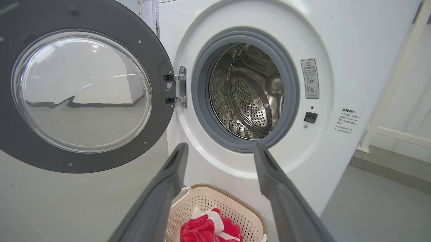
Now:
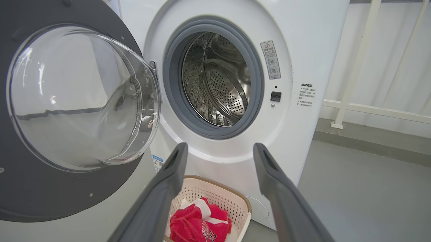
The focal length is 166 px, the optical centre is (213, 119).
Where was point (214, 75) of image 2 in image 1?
[239, 84]
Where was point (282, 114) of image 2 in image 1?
[316, 136]
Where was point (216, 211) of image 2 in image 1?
[228, 226]
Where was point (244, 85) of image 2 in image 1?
[270, 97]
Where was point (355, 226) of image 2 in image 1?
out of view
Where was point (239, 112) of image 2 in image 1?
[261, 123]
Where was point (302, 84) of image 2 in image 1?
[343, 109]
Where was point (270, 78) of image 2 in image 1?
[306, 97]
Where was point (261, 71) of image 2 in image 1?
[297, 89]
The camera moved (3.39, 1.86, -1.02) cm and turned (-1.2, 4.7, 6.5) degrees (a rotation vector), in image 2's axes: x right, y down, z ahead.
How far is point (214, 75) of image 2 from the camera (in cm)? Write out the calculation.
Match in image 1: (239, 84)
Lens distortion: small
With the camera's turn undone = (239, 84) rotated by (1.2, -4.7, -6.5) degrees = (221, 79)
Disparity in x = 221 - 214 = 7 px, too small to triangulate
Depth ≈ 77.1 cm
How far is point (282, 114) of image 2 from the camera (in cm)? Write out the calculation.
Match in image 1: (316, 136)
Lens distortion: small
With the camera's turn undone = (316, 136) rotated by (1.2, -4.7, -6.5) degrees = (299, 121)
Disparity in x = 299 - 282 = 17 px
Pixels from centre = 299 - 213 = 86 px
Depth = (focal length · move right - pixels from centre · move ahead) / disparity = (166 · 3.39 - 86 · (-1.02)) / 17 = (562.74 - (-87.72)) / 17 = 650.46 / 17 = 38.3 cm
